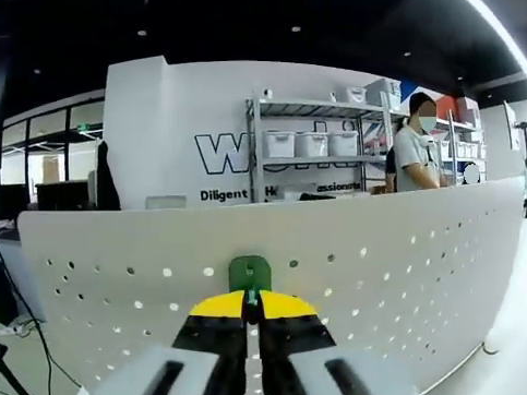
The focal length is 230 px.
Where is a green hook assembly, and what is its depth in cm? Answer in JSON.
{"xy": [250, 274], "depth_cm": 12.2}
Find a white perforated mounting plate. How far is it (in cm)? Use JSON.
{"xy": [380, 270], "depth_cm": 14.2}
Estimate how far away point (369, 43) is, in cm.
220.4
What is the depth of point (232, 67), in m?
2.635
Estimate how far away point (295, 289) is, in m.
0.136
